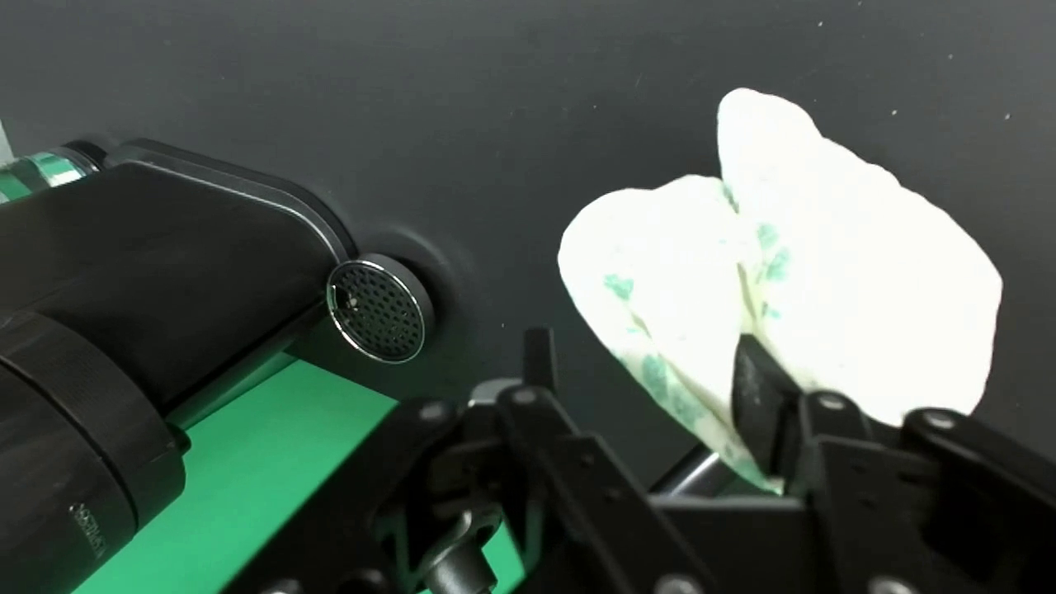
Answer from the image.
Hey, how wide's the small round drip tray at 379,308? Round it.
0.09 metres
